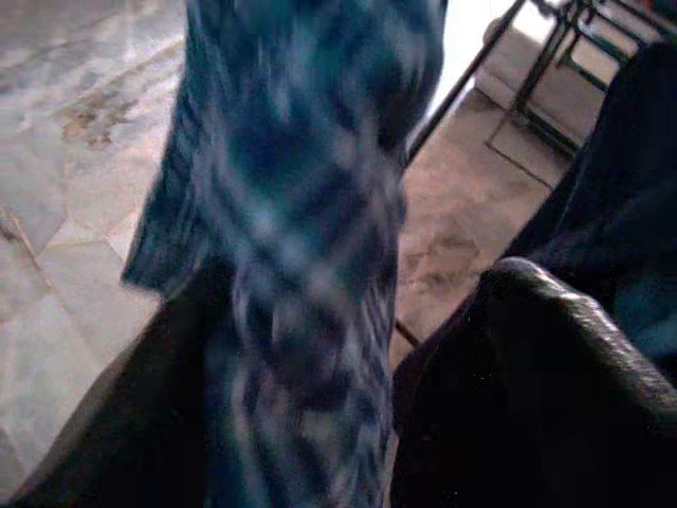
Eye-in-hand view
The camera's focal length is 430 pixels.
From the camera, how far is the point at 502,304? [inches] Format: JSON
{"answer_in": 3.4}
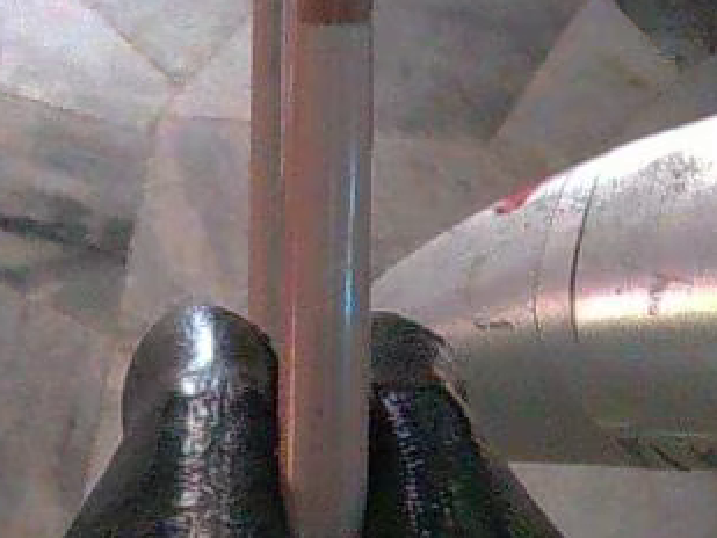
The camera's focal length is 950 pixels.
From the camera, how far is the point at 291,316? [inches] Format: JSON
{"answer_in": 2.6}
